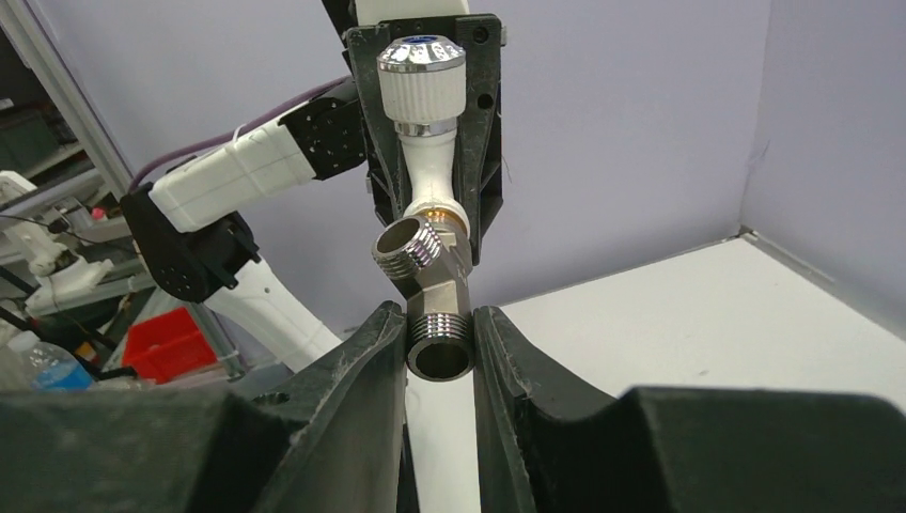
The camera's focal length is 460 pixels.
Exceeds 0.06 meters in width: the ribbed white knob at (423, 59)?
no
Between the ribbed white knob at (423, 59) and the metal fitting at (423, 250), what's closest to the camera? Reply in plain English.
Of the metal fitting at (423, 250) and the ribbed white knob at (423, 59), the one nearer the lens is the metal fitting.
